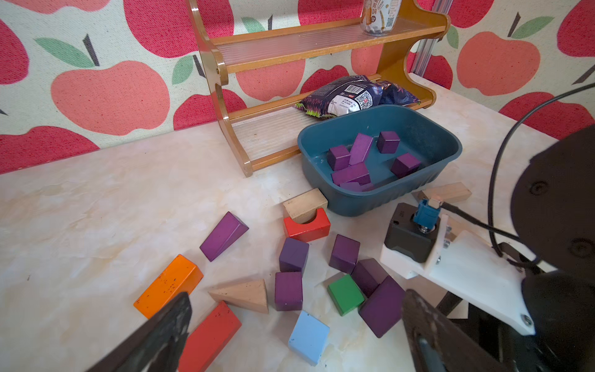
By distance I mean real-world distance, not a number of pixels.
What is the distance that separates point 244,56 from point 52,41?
0.323 metres

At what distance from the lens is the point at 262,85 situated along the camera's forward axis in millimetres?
489

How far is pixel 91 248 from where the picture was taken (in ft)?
0.922

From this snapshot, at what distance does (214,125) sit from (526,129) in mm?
708

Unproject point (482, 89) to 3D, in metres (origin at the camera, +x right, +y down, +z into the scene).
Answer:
(0.543, -0.246, 0.596)

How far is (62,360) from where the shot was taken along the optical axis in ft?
0.670

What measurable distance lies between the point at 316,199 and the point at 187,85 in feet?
1.266

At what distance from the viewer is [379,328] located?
0.690 ft

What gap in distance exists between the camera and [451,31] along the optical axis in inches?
24.38

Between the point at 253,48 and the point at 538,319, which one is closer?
the point at 538,319

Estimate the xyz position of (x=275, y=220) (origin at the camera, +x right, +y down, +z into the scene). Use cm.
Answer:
(-2.8, 5.5, 31.2)

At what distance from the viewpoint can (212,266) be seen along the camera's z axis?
0.267 meters

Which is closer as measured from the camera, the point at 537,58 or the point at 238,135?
the point at 238,135

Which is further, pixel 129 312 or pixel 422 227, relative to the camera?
pixel 129 312

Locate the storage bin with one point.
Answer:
[379,200]

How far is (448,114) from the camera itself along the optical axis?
511 mm

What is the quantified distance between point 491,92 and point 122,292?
89.7 cm

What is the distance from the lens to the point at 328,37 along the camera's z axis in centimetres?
38.6
